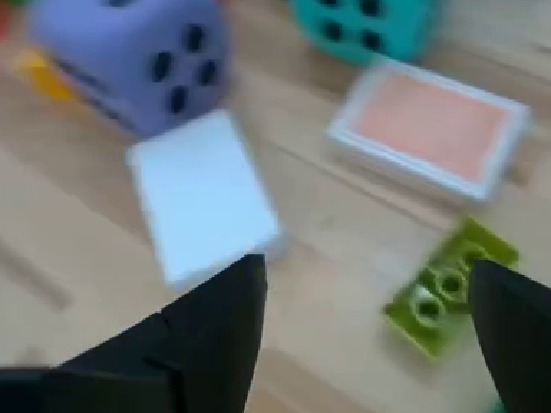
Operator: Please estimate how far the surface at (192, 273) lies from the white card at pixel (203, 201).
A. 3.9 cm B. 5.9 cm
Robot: A
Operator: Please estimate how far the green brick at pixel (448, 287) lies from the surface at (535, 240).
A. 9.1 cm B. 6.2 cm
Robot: B
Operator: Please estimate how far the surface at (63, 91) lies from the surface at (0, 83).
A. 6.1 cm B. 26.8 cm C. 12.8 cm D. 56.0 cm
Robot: A
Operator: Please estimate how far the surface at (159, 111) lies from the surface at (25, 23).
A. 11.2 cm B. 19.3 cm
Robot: B
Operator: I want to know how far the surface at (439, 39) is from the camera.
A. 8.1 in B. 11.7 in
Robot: B
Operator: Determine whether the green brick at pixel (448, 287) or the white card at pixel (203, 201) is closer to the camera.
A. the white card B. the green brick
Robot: B
